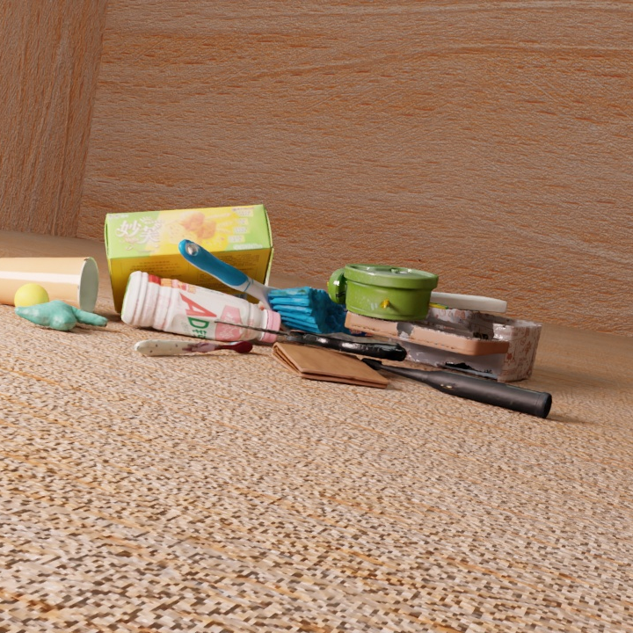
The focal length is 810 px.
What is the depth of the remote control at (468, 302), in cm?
112.8
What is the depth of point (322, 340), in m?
0.919
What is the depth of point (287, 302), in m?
1.022
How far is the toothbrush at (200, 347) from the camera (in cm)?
88.0
